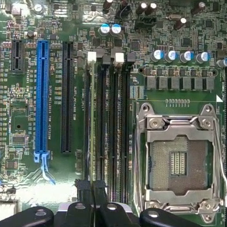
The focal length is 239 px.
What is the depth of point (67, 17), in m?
0.202
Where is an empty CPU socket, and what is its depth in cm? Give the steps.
Location: (179, 160)
Edge pixels: (180, 213), (182, 115)
Apparent span = sqrt((182 - 180)^2 + (213 - 115)^2) = 98 px
Real span: about 8.2 cm
Depth = focal length * real span / apparent span = 239 * 8.2 / 98 = 20.0 cm
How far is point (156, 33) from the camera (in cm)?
20.7
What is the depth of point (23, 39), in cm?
19.9
